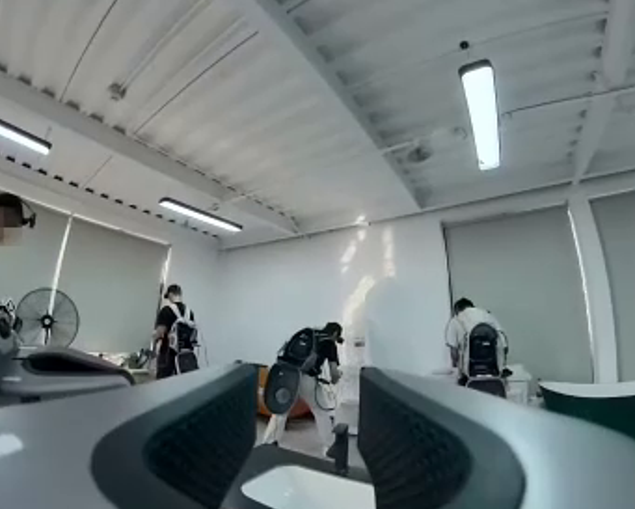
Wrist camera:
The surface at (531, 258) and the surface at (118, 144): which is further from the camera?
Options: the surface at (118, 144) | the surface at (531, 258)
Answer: the surface at (531, 258)
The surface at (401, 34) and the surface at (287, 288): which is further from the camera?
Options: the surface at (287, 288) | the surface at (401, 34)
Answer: the surface at (287, 288)
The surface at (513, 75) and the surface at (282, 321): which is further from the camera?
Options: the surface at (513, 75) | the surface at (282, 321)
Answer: the surface at (282, 321)
